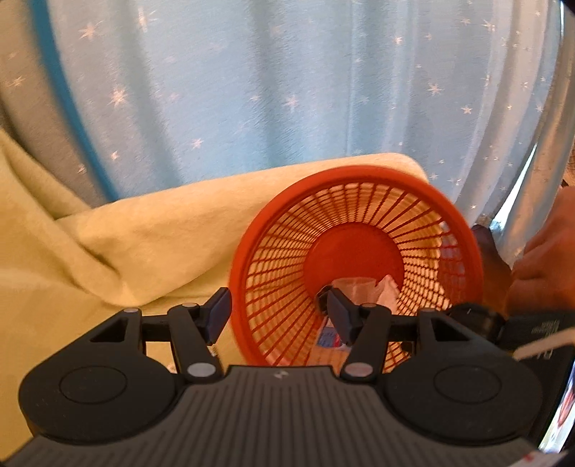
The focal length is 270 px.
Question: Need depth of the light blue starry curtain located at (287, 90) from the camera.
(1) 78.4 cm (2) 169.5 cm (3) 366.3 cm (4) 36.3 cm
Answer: 4

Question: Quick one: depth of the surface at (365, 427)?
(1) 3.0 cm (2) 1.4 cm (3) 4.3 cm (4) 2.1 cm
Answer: 3

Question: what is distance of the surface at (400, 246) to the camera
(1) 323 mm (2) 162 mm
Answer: 1

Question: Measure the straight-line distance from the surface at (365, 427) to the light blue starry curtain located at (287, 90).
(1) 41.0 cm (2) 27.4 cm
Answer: 1

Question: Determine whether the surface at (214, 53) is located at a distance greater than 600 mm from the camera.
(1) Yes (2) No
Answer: 2

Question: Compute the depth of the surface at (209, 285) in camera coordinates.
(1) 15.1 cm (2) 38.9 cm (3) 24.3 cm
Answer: 2

